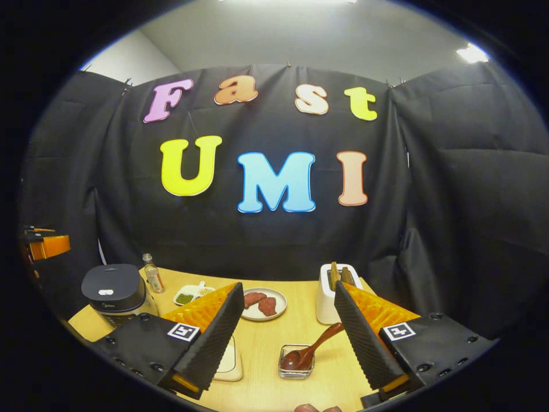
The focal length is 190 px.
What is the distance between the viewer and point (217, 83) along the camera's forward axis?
0.771 metres

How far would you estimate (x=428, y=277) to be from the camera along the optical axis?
561mm

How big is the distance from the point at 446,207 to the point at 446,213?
0.033m

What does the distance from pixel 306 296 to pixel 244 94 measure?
1.115 meters

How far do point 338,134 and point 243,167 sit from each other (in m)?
0.520

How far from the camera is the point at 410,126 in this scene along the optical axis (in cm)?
76.3

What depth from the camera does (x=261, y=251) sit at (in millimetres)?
842

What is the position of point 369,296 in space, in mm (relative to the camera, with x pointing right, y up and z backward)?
(65, -73, -101)

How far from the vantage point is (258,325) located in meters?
0.458

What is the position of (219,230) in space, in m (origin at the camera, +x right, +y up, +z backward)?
(-0.260, -0.130, -0.824)

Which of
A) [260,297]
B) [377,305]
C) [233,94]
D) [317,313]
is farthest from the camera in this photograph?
[233,94]

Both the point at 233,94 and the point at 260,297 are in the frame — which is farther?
the point at 233,94

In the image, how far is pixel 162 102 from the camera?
745 millimetres

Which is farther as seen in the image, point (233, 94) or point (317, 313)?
point (233, 94)

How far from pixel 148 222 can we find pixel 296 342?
2.937 ft

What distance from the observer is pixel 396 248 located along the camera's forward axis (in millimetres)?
826

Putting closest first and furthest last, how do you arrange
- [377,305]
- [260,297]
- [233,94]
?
[377,305] < [260,297] < [233,94]

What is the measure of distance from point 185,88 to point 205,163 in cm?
59.0

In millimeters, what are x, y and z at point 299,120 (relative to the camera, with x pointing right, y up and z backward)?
(119, 490, -823)

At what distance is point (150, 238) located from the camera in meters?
0.795

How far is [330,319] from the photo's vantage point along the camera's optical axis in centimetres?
42.7

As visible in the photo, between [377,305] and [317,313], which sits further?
[317,313]

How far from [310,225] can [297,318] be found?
1.604 ft
